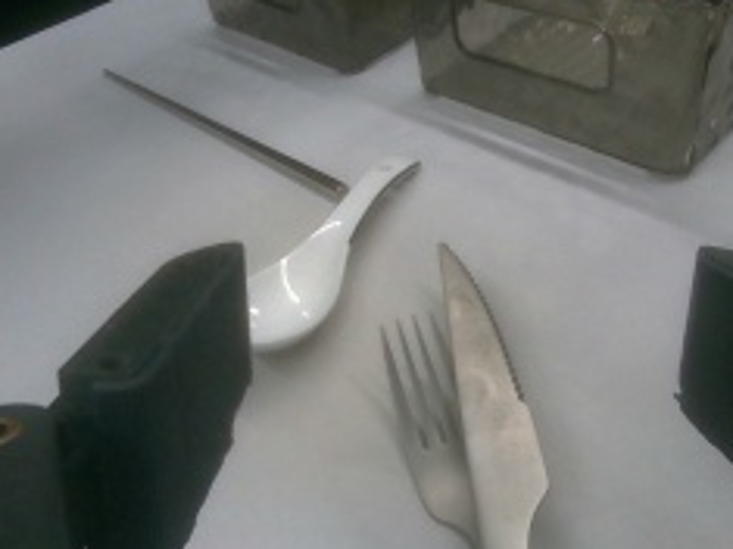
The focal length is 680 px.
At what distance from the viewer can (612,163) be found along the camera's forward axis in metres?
0.289

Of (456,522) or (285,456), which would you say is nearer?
(456,522)

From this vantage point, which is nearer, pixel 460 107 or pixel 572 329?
pixel 572 329

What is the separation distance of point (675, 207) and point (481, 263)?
0.266 ft

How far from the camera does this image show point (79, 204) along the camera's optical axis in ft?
1.122

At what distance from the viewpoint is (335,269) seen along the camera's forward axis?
26.3 centimetres

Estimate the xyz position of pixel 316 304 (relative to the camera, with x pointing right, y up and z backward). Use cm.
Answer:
(-1.8, -1.1, -25.4)

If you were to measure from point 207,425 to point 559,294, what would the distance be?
0.180 meters

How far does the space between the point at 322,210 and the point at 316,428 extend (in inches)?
4.42

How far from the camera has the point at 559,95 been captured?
0.943 ft

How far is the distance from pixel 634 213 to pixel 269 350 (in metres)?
0.152

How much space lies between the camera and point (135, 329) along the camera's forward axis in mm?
79

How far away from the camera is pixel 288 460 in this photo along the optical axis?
8.50 inches

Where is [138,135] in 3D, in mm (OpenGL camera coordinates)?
(-126, 78, -381)

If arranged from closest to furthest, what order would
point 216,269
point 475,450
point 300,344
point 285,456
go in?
1. point 216,269
2. point 475,450
3. point 285,456
4. point 300,344

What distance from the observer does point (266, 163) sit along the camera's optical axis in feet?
1.110

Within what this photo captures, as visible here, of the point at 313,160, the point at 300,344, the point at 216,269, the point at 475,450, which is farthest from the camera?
the point at 313,160

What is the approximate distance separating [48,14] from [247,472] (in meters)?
0.719

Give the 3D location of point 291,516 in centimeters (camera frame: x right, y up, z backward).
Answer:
(-2.1, -7.0, -20.2)

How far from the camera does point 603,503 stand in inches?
7.34

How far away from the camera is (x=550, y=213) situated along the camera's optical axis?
0.274 meters

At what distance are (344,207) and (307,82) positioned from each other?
0.137 meters

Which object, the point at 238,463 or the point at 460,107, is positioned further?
the point at 460,107
